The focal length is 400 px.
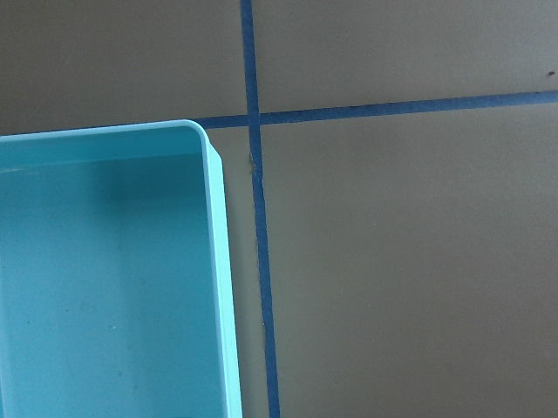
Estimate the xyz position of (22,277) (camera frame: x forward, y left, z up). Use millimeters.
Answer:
(369, 236, -64)

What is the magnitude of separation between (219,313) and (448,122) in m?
0.250

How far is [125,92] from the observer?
1.178 feet

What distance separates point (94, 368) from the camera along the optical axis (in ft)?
1.216

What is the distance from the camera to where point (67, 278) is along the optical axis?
0.368m

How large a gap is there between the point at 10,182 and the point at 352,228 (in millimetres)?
312

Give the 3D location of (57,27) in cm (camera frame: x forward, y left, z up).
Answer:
(35.8, 19.8, 16.1)

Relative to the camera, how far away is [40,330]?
14.60 inches

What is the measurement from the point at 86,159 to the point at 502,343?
15.97 inches

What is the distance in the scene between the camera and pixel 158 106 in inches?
14.11

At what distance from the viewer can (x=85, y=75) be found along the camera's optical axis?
0.359m

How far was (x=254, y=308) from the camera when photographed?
36.6 cm

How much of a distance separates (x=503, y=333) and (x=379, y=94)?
24.0 centimetres

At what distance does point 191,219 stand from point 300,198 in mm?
99

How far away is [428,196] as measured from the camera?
1.163ft

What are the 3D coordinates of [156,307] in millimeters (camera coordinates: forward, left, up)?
(366, 112, -91)

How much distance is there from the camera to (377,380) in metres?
0.365

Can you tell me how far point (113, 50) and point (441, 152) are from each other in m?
0.303
